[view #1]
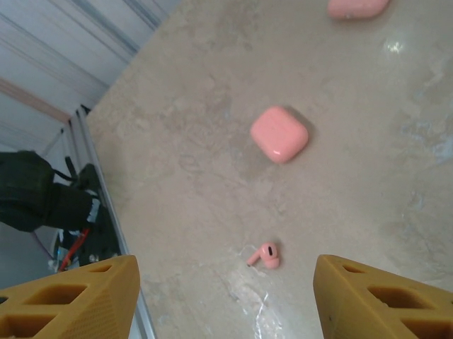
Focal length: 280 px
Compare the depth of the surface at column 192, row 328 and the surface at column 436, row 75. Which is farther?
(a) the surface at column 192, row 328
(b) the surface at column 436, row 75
(a)
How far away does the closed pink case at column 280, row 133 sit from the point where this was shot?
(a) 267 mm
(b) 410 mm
(a)
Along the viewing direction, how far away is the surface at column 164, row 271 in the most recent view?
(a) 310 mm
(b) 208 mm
(a)
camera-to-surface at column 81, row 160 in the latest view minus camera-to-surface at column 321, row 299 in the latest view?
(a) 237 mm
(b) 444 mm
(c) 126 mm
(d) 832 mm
(b)
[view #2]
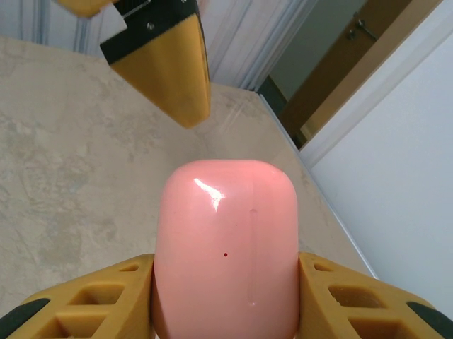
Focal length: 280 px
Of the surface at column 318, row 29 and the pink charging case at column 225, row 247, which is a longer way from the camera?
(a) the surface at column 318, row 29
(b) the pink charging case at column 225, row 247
(a)
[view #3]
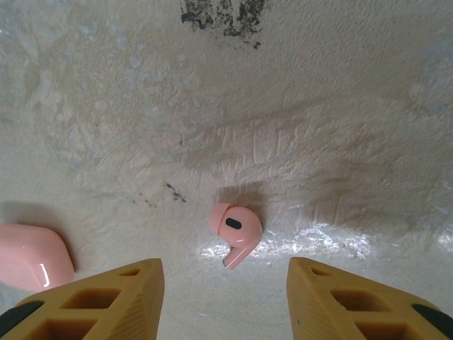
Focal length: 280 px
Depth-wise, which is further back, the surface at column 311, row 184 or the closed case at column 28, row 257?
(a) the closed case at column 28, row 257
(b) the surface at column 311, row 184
(a)
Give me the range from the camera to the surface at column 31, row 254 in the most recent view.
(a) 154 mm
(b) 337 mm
(a)
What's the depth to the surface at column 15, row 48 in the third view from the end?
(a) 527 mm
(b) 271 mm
(a)
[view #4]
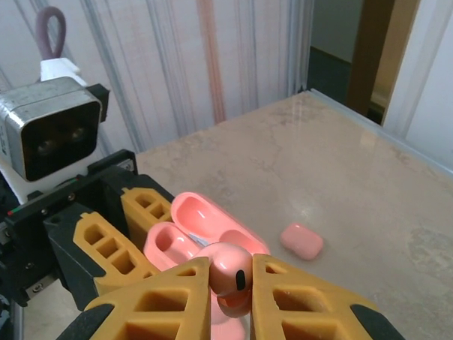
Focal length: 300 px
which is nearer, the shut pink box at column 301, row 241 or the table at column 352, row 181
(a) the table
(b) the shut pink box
(b)
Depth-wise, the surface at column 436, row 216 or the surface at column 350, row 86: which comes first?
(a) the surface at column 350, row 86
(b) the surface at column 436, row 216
(b)
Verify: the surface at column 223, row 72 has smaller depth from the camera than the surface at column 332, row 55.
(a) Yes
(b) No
(a)
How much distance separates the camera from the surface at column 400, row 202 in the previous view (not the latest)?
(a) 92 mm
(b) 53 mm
(a)
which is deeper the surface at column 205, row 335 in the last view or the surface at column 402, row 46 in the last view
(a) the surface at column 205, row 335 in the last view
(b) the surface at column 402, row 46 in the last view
(b)
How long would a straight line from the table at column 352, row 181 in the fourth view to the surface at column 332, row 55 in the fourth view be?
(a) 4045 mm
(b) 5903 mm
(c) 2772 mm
(c)
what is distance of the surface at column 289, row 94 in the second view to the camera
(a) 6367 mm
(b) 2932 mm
(b)
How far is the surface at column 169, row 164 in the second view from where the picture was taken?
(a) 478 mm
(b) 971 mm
(a)
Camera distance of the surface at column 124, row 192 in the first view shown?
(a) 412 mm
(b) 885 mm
(a)
